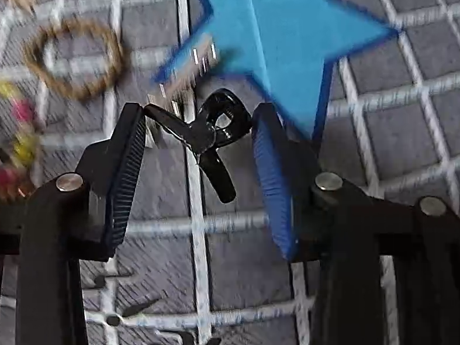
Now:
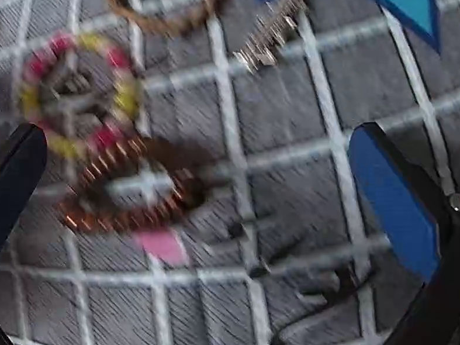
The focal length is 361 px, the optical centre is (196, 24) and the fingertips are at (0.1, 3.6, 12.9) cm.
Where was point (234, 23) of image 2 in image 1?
[127, 98]
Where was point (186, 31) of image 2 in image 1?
[84, 99]
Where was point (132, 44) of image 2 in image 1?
[38, 99]
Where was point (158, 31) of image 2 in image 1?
[61, 93]
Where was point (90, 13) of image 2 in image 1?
[10, 61]
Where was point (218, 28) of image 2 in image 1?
[113, 101]
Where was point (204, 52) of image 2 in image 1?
[97, 121]
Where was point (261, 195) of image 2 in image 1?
[124, 257]
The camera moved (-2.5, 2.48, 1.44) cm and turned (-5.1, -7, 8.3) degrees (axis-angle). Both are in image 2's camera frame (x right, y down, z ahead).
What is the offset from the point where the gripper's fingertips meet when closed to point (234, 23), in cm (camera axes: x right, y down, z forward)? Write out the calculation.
In image 1: (127, 98)
Lens distortion: small
With the camera's turn undone = (127, 98) rotated by (5.1, 7, -8.3) degrees = (181, 70)
Shift in x = 181 - 234 = -53 px
Pixels from centre = 181 - 196 = -15 px
Depth = (focal length * move right - pixels from centre * move ahead) / shift = (361 * (-2.5) - (-15) * 1.44) / (-53) = (-902.5 - (-21.6)) / (-53) = -880.9 / (-53) = 16.6 cm
Right of the camera = (x - centre x) * depth / focal length = (234 - 196) * 16.6 / 361 = 1.7 cm
Down from the camera = (y - centre y) * depth / focal length = (23 - 24) * 16.6 / 361 = 0.0 cm
Offset = (right, down, depth) - fingertips = (1.7, 0.0, 16.6) - (0.1, 3.6, 12.9) = (1.6, -3.6, 3.7) cm
Would closing now pinch that exact spot? no
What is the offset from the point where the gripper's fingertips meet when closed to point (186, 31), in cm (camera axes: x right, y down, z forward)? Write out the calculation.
In image 1: (84, 99)
Lens distortion: too large to triangulate
Depth by eye ≈ 16.9 cm
Right of the camera = (x - centre x) * depth / focal length = (186 - 196) * 16.9 / 361 = -0.5 cm
Down from the camera = (y - centre y) * depth / focal length = (31 - 24) * 16.9 / 361 = 0.3 cm
Offset = (right, down, depth) - fingertips = (-0.5, 0.3, 16.9) - (0.1, 3.6, 12.9) = (-0.6, -3.3, 4.0) cm
Would closing now pinch that exact spot? no
